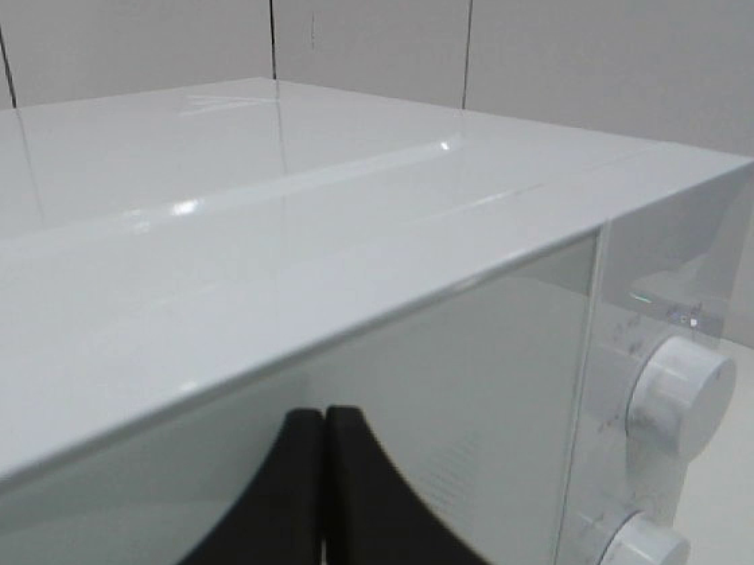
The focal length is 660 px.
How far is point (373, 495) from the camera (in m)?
0.087
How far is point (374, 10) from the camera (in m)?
0.753
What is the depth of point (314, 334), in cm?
12.1
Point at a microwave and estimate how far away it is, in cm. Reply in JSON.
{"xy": [498, 332], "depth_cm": 15.7}
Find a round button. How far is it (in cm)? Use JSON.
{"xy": [683, 389], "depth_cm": 21.2}
